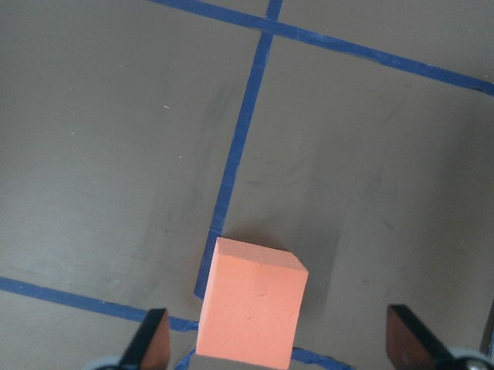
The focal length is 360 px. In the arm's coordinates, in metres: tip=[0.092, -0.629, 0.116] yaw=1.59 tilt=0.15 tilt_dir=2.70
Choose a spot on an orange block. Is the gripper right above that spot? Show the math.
Orange block: at (256, 281)
Going straight down, the gripper lands at: (263, 283)
Error right in the picture ~ -0.004 m
Error up in the picture ~ 0.001 m
Picture right, in the arm's axes = (cos(yaw), sin(yaw)) = (cos(1.59), sin(1.59)) = (-0.019, 1.000)
Picture up, in the arm's axes = (-sin(yaw), cos(yaw)) = (-1.000, -0.019)
Move = error right * picture right + error up * picture up = -0.004 * (-0.019, 1.000) + 0.001 * (-1.000, -0.019) = (-0.001, -0.004) m
Goal = tip + move = (0.092, -0.629) + (-0.001, -0.004) = (0.091, -0.633) m
Length of the move = sqrt((-0.001)**2 + (-0.004)**2) = 0.004 m
Lined up (within 0.02 m)? 0.004 < 0.02, so yes
